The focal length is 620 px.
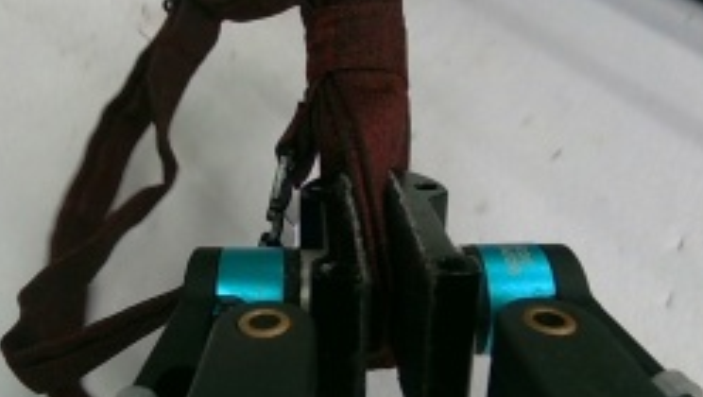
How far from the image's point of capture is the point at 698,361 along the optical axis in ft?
0.531

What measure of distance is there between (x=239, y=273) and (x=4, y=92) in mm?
160

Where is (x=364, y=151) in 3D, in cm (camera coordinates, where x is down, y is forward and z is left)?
(-0.8, 10.4, -0.2)

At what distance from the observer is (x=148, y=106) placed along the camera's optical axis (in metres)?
0.190

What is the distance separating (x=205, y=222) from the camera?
0.176m

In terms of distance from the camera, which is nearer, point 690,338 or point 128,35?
point 690,338

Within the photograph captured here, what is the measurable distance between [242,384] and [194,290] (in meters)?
0.026

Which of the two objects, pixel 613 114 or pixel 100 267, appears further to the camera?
pixel 613 114

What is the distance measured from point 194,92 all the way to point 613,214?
0.445ft

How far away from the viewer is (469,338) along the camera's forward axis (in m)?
0.080

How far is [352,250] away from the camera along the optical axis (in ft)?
0.285

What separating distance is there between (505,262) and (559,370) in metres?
0.023

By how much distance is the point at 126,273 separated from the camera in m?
0.166

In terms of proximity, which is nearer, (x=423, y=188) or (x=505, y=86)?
(x=423, y=188)

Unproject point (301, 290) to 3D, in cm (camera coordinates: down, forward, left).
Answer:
(1.3, 8.4, 0.7)

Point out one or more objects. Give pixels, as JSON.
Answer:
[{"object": "dark red bow tie", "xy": [347, 32]}]

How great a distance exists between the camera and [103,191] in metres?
0.180

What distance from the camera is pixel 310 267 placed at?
0.280 feet
